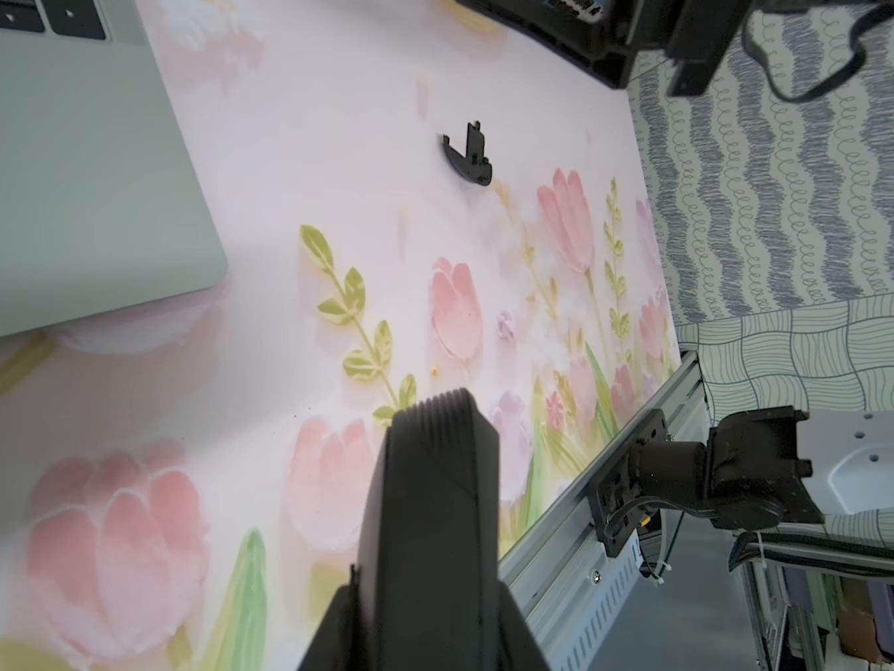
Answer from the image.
If I crop the image to keep only what lies left of the gripper, will the silver laptop located at (0, 203) still be in the crop?
Answer: Yes.
In a top-bottom mirrored copy of this photo, which side shows the silver laptop located at (0, 203), right or left?
Answer: Left.
